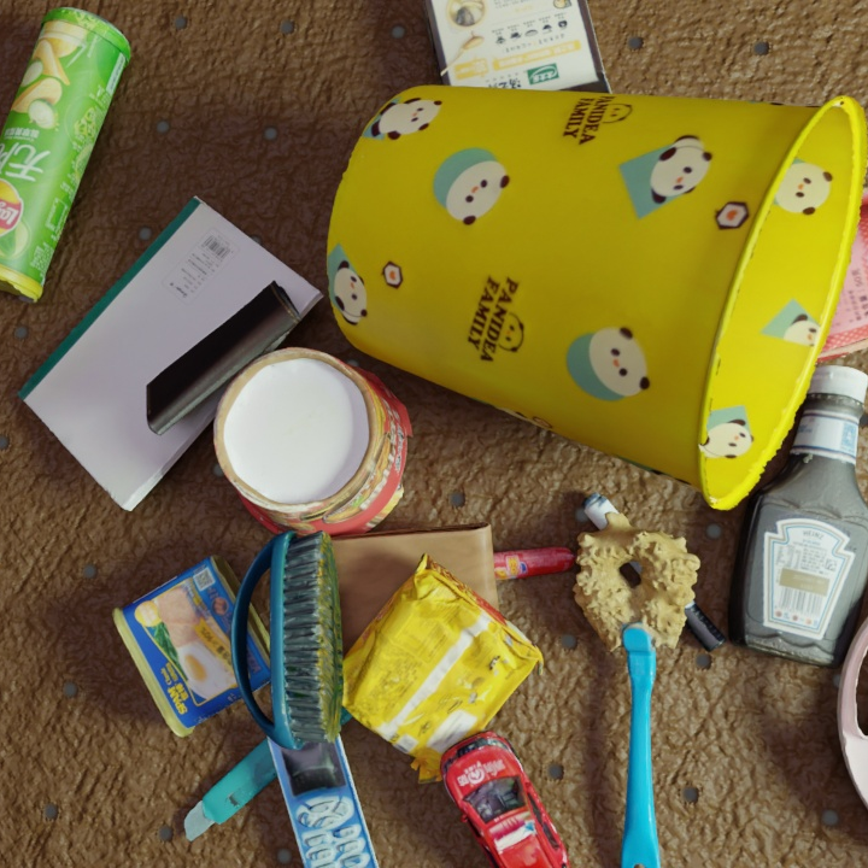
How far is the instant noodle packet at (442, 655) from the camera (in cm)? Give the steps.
Endpoints: (488, 602), (375, 733)
Actual size ≈ 11.6 cm
Size in the image = √((488 - 375)² + (733 - 602)²) = 173 px
Focal length ≈ 1110 px
Distance from the camera = focal length · actual size / size in the image = 1110 · 11.6 / 173 = 74.4 cm
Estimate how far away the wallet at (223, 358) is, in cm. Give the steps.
Endpoints: (146, 418), (292, 300)
Actual size ≈ 12.7 cm
Size in the image = √((292 - 146)² + (418 - 300)²) = 188 px
Distance from the camera = focal length · actual size / size in the image = 1110 · 12.7 / 188 = 75.0 cm
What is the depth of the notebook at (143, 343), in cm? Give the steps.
Endpoints: (260, 244), (73, 458)
Actual size ≈ 21.1 cm
Size in the image = √((260 - 73)² + (458 - 244)²) = 284 px
Distance from the camera = focal length · actual size / size in the image = 1110 · 21.1 / 284 = 82.5 cm
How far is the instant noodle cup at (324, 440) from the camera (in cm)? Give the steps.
Endpoints: (213, 430), (412, 430)
Actual size ≈ 13.7 cm
Size in the image = 412 - 213 = 199 px
Distance from the camera = focal length · actual size / size in the image = 1110 · 13.7 / 199 = 76.4 cm
